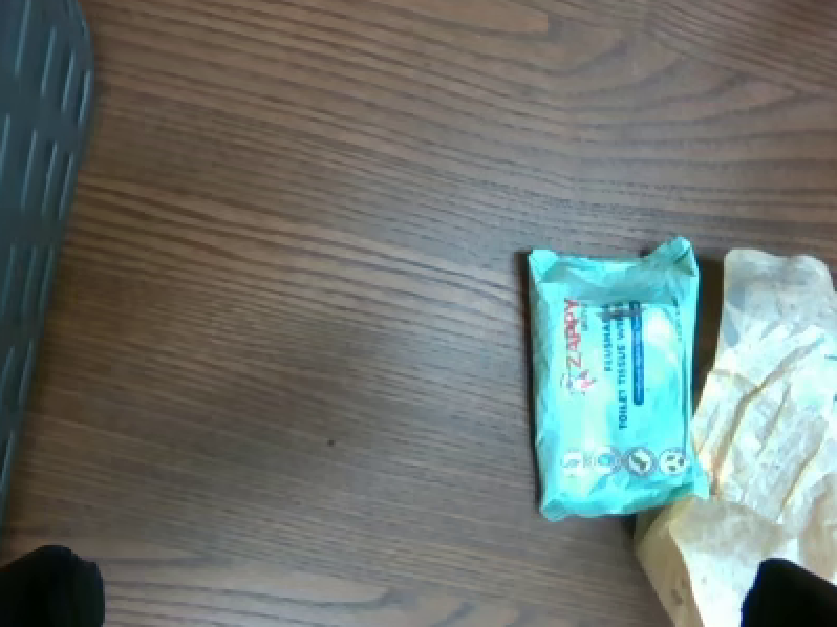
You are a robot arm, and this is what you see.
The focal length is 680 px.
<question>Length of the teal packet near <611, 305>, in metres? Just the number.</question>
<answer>0.120</answer>
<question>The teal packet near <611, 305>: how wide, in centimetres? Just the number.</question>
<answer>7.0</answer>
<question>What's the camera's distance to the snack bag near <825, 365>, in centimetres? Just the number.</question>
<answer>29.9</answer>
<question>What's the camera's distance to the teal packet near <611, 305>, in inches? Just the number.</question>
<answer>12.1</answer>
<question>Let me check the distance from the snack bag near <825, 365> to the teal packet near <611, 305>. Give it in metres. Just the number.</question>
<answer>0.097</answer>
